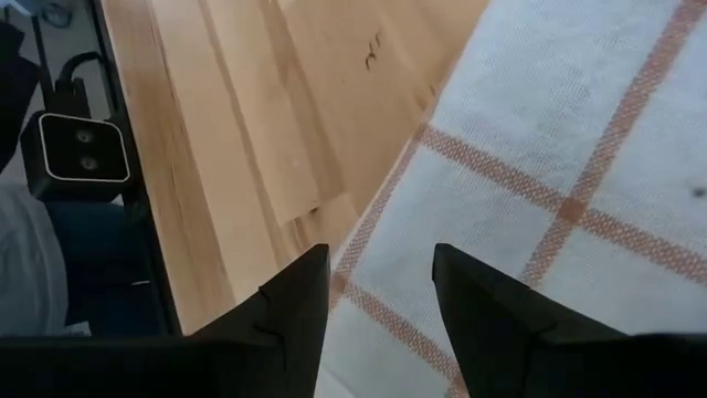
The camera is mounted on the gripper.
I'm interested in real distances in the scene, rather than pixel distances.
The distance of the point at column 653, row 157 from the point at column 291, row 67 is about 0.153 m.
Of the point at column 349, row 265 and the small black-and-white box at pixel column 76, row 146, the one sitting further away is the small black-and-white box at pixel column 76, row 146.
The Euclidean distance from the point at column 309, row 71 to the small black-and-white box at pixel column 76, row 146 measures 0.147 m.
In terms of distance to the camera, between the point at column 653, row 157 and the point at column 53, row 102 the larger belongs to the point at column 53, row 102.
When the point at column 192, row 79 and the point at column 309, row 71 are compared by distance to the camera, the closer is the point at column 309, row 71.
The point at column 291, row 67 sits 0.181 m from the camera.
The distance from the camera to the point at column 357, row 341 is 0.162 m.
